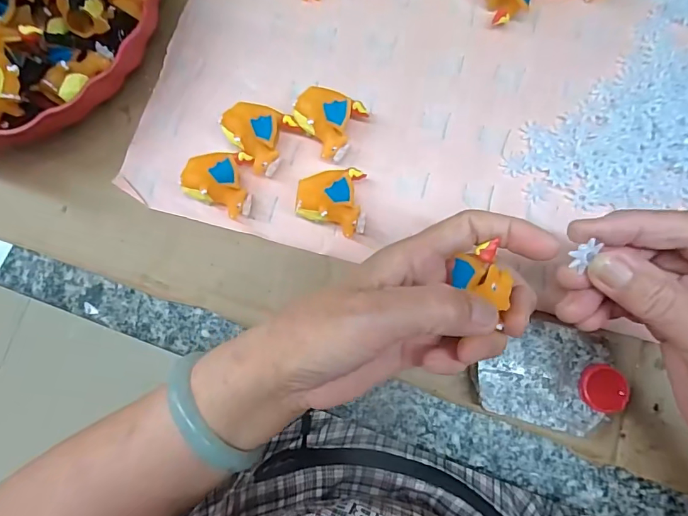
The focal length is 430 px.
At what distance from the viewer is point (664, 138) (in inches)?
10.69

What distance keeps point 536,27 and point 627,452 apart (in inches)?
11.29

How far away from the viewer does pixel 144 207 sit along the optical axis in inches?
11.62

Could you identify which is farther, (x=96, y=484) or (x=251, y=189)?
(x=251, y=189)

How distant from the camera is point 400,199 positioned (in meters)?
0.29

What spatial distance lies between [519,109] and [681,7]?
0.13 metres

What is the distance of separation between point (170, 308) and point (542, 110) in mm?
286

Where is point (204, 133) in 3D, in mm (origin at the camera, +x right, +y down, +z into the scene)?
(-99, -89, 305)

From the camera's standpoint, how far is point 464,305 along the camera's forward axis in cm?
17.2

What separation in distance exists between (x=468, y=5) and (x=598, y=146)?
0.13 m

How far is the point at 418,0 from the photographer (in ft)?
1.01

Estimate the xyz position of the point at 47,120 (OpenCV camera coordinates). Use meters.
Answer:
(-0.181, -0.084, 0.263)

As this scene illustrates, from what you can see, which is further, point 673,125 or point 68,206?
point 68,206

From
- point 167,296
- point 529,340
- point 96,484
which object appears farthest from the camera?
point 167,296

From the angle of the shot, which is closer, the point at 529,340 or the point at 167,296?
the point at 529,340

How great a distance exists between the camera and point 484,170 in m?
0.29

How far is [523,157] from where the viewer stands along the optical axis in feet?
0.94

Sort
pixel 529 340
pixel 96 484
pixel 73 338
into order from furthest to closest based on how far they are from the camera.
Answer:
1. pixel 73 338
2. pixel 529 340
3. pixel 96 484

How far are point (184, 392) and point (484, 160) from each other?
9.08 inches

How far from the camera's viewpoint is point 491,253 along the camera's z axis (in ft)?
0.69

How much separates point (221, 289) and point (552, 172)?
23.1cm

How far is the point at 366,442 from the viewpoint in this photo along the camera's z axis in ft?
1.04

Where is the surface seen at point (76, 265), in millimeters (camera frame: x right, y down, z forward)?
(-186, 5, 300)
